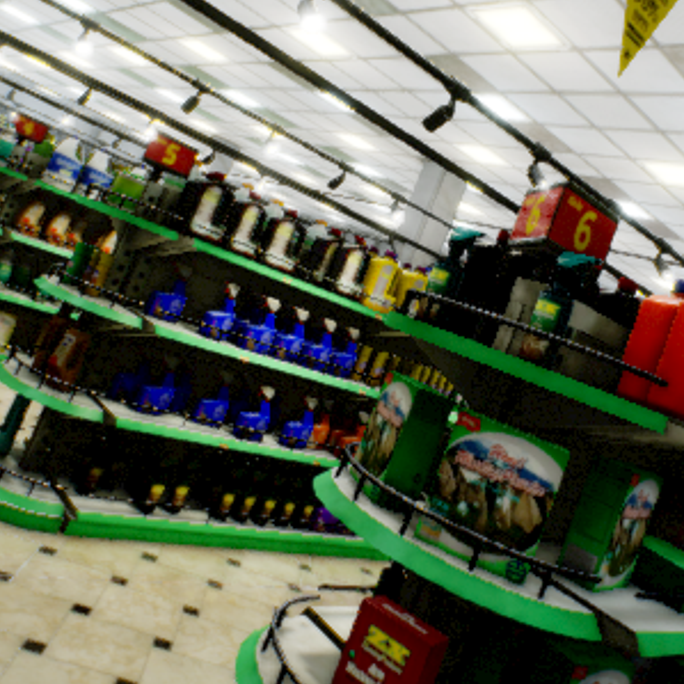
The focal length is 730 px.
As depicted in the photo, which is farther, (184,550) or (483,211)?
(483,211)

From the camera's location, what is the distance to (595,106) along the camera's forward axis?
776cm

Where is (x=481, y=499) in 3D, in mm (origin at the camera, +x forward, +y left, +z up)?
(2127, -407, -437)

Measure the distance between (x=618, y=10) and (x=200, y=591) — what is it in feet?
17.5

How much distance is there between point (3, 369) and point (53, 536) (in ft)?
3.55

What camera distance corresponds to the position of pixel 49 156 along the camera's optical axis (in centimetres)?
846

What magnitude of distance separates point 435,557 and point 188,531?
3.51 meters

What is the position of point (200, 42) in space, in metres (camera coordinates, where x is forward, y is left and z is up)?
(11.77, 2.29, 4.95)

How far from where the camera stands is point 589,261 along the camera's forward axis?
6.99 feet

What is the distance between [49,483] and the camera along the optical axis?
4.76m

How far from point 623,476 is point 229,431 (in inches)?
143

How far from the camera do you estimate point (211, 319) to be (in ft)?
16.5

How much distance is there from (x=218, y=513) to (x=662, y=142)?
6.32 metres

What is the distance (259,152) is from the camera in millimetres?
20545

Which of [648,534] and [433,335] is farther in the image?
[648,534]

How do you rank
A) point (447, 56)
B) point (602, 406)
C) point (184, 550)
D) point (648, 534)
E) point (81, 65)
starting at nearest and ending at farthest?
1. point (602, 406)
2. point (648, 534)
3. point (184, 550)
4. point (447, 56)
5. point (81, 65)

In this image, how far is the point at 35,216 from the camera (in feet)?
26.1

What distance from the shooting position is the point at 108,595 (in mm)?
4257

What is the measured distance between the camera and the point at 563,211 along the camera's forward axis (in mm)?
2241

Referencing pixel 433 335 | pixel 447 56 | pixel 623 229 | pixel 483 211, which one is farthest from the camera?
pixel 483 211

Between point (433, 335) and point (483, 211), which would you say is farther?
point (483, 211)

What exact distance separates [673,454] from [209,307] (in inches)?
137

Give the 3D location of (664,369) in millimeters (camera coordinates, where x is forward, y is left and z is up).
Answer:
(2231, -1018, -80)
